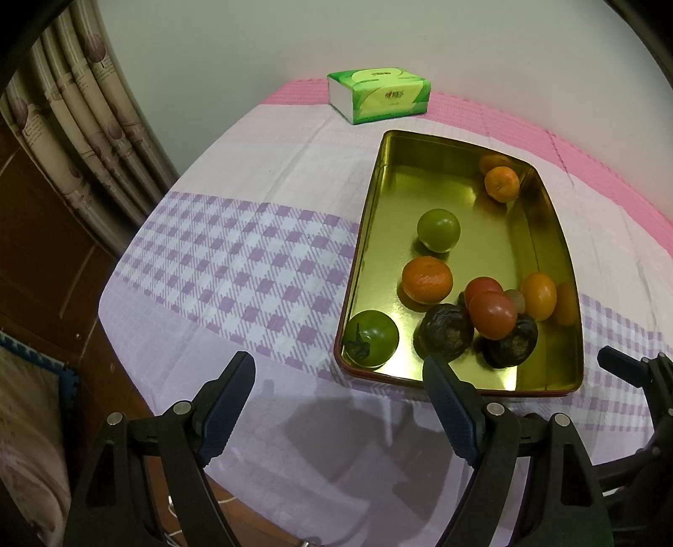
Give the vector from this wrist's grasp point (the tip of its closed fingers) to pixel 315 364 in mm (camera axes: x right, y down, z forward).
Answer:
(-15, 22, 48)

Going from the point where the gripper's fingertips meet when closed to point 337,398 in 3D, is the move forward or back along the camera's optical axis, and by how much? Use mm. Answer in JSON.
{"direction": "forward", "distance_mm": 36}

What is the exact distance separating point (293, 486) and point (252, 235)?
21.8 cm

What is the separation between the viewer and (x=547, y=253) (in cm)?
18.0

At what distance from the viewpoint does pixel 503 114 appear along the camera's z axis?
0.343 meters

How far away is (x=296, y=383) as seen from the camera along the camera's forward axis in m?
0.173

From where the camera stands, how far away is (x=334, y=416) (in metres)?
0.161

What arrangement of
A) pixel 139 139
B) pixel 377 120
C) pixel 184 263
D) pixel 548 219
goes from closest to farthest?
pixel 548 219, pixel 184 263, pixel 377 120, pixel 139 139

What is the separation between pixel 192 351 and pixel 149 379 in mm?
57

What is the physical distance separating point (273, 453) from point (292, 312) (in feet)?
0.358

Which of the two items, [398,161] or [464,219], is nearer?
[464,219]

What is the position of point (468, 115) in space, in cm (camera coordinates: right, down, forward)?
(23.1, -29.7, 33.9)

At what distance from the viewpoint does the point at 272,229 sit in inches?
9.31

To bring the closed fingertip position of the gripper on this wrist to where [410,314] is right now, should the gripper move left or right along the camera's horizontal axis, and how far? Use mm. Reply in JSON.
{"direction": "right", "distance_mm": 56}

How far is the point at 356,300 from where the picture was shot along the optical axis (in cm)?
19.7

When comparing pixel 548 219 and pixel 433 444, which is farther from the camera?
pixel 548 219

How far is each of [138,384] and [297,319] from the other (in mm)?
169

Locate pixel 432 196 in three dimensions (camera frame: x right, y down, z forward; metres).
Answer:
(0.098, -0.090, 0.242)

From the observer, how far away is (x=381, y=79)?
0.910ft

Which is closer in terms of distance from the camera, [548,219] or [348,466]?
[348,466]

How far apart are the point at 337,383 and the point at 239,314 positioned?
9.7cm

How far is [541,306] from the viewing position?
157mm

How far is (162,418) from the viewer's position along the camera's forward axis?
0.205 feet

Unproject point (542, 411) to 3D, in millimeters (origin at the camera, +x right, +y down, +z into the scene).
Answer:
(166, 103, 140)

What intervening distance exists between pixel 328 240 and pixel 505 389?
0.635 feet

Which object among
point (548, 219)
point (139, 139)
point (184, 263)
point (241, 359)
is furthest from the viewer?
point (139, 139)

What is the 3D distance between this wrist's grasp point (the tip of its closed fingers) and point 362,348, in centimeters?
2.5
